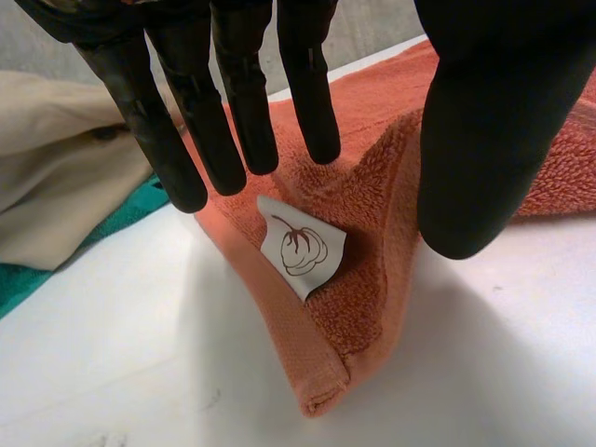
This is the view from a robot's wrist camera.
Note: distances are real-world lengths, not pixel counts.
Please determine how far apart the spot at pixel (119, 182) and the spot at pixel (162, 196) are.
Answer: Approximately 3.6 centimeters.
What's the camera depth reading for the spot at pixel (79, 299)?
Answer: Approximately 21.3 centimeters.
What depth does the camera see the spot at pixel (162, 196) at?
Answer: Approximately 29.7 centimeters.
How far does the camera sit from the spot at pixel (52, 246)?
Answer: Approximately 25.8 centimeters.
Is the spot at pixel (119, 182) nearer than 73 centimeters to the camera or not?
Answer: Yep.
